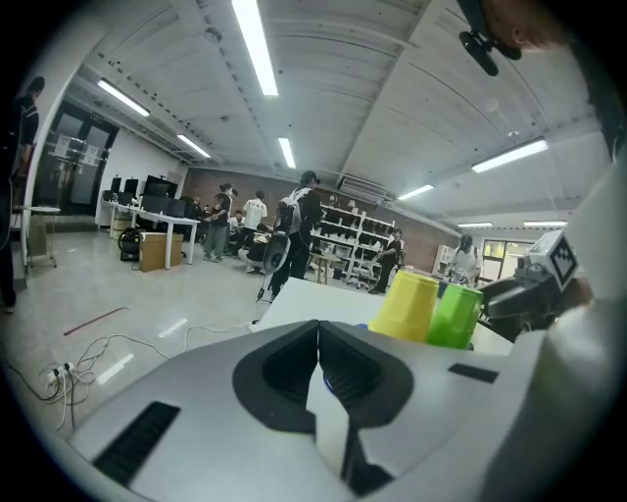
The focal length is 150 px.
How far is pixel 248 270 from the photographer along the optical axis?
254.6cm

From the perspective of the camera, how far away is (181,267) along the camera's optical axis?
6.145 feet

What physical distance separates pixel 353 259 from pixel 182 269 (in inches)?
149.99

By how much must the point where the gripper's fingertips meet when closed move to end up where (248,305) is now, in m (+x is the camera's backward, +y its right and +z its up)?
(-1.512, -0.817, -0.609)

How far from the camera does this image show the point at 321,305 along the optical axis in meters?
0.385

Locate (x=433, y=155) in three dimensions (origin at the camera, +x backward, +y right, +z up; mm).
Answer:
(-1957, 2091, 1690)

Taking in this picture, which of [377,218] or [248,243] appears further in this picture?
[377,218]

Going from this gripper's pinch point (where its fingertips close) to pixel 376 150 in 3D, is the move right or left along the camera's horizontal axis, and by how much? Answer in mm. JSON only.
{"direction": "right", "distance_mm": 1166}

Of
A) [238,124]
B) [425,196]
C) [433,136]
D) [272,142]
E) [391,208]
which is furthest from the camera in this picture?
[391,208]

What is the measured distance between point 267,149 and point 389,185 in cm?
338.9

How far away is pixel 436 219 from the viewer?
407.6 centimetres

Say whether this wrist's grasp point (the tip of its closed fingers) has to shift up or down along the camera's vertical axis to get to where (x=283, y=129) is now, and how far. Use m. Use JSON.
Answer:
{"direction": "up", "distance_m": 2.442}

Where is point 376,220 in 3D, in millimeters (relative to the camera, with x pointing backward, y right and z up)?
(-4169, 1797, 891)

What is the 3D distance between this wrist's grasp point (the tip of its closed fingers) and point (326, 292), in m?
0.389

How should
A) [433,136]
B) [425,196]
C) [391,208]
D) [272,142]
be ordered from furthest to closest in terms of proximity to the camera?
[391,208] > [425,196] > [272,142] > [433,136]

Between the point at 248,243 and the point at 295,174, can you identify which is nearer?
the point at 248,243

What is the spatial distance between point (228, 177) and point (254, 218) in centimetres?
256.2

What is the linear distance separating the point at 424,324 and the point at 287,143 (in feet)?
10.088

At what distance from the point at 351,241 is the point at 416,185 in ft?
7.585

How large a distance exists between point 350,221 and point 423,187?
204.7cm

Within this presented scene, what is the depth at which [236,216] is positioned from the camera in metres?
3.544

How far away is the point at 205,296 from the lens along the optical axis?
146.5cm

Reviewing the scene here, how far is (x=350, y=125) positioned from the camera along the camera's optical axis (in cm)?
200.9

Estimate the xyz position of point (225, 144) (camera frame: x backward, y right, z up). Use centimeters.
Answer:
(-315.0, -244.6, 286.6)

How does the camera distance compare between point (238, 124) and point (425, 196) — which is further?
point (425, 196)

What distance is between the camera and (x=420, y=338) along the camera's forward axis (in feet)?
0.396

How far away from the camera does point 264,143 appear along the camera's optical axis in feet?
9.668
